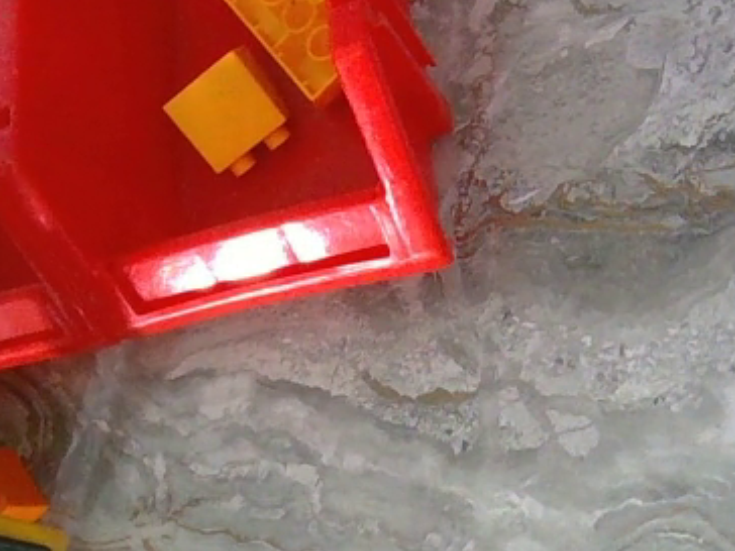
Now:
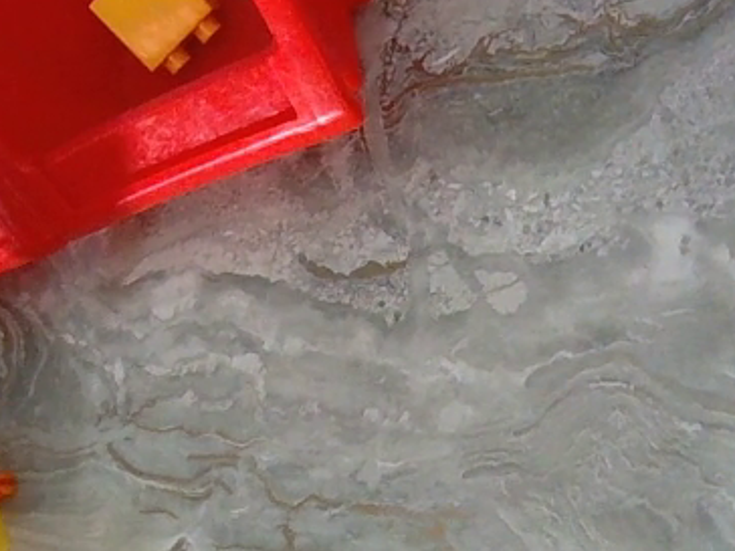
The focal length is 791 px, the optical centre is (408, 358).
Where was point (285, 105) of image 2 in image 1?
[378, 240]
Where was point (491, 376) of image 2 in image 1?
[560, 515]
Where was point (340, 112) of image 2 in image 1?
[434, 252]
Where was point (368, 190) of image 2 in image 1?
[438, 317]
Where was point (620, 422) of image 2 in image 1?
out of view
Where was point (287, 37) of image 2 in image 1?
[394, 179]
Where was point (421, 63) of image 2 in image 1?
[497, 199]
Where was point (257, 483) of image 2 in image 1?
out of view
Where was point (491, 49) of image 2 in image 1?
[570, 197]
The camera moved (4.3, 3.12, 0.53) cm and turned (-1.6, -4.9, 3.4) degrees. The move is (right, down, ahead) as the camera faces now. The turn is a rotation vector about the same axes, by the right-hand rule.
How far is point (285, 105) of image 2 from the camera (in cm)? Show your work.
In image 1: (378, 240)
Lens distortion: small
Corrected for the turn = (378, 240) rotated by (1.6, 4.9, -3.4) degrees = (438, 217)
Shift in x = 438 - 285 = 153 px
Pixels from centre = 438 - 408 = 30 px
Depth = (focal length * move right - pixels from centre * move ahead) / shift = (791 * 4.3 - 30 * 0.53) / 153 = (3401.3 - 15.9) / 153 = 3385.4 / 153 = 22.1 cm
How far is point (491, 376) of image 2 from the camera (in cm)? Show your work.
In image 1: (560, 515)
Lens distortion: small
Corrected for the turn = (560, 515) rotated by (1.6, 4.9, -3.4) degrees = (639, 484)
Shift in x = 639 - 491 = 148 px
Pixels from centre = 639 - 408 = 231 px
Depth = (focal length * move right - pixels from centre * move ahead) / shift = (791 * 4.3 - 231 * 0.53) / 148 = (3401.3 - 122.43) / 148 = 3278.87 / 148 = 22.2 cm
